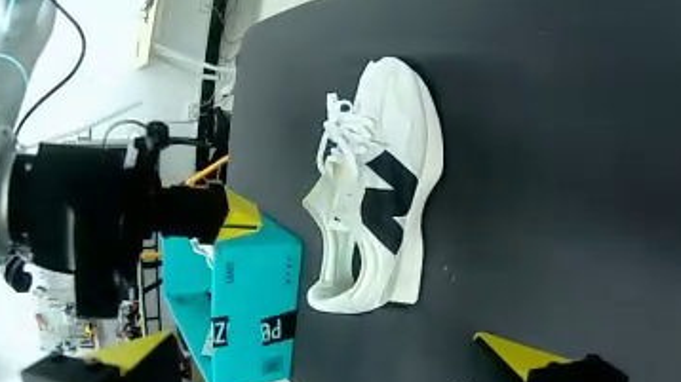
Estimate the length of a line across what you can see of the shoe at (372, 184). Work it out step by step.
Actual size ≈ 28.0 cm
Opposite edges: (348, 312), (397, 60)
Size in the image = √((397 - 348)² + (312 - 60)²) = 257 px
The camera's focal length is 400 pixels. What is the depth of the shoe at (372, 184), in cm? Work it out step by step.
Distance from the camera = focal length × actual size / size in the image = 400 × 28.0 / 257 = 43.6 cm
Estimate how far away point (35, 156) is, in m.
0.213
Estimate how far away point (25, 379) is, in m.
0.062
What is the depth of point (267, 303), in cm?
65.3
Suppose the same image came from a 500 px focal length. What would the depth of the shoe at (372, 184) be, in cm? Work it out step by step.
Distance from the camera = focal length × actual size / size in the image = 500 × 28.0 / 257 = 54.5 cm
